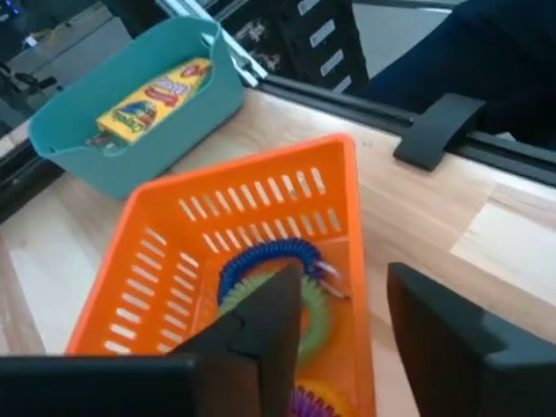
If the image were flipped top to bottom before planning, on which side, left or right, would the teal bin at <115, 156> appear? left
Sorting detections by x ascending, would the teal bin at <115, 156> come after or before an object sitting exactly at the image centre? before
